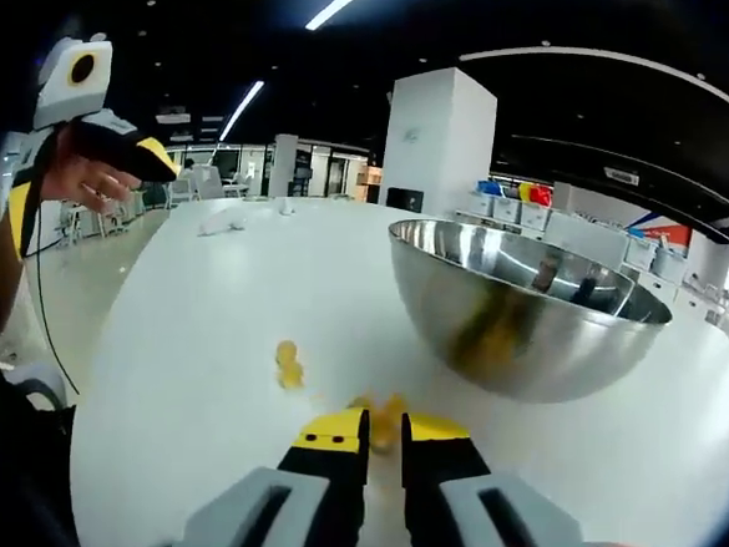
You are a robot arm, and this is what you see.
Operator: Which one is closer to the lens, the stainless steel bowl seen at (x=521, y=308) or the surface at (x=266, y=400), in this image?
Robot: stainless steel bowl seen at (x=521, y=308)
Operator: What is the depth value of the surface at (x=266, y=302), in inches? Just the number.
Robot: 10
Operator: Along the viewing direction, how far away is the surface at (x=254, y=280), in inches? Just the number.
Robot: 11
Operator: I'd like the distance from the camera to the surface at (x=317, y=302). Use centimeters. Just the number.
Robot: 26
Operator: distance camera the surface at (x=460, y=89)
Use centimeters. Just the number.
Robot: 238
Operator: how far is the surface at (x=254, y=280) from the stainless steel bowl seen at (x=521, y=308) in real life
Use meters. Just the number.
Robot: 0.28
